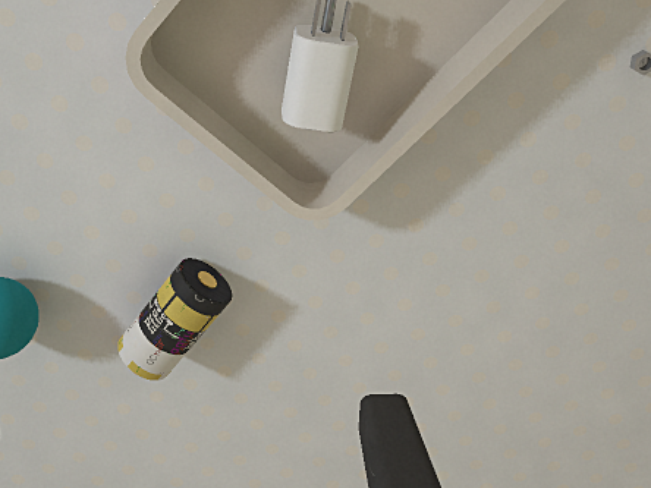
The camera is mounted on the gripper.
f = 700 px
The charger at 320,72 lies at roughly 11.6 in from the camera.
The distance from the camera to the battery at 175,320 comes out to 13.9 in.
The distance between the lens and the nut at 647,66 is 13.3 in.
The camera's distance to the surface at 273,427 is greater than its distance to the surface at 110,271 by 2.4 in.
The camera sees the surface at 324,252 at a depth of 14.9 in.
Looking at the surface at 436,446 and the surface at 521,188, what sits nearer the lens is the surface at 521,188.
